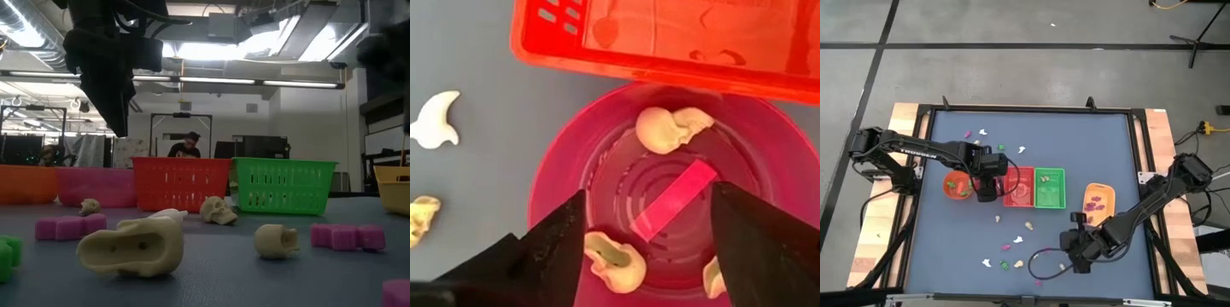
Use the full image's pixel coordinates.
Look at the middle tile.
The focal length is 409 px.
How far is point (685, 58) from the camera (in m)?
0.193
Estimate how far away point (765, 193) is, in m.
0.190
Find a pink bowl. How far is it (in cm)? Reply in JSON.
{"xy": [799, 171], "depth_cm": 16.1}
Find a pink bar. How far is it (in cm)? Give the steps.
Location: (679, 199)
Endpoints: (636, 234), (710, 165)
Apparent size = sqrt((710 - 636)^2 + (234 - 165)^2) = 101 px
Real size: about 4.9 cm
Distance from the camera = focal length * real size / apparent size = 409 * 4.9 / 101 = 19.8 cm
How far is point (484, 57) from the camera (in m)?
0.208
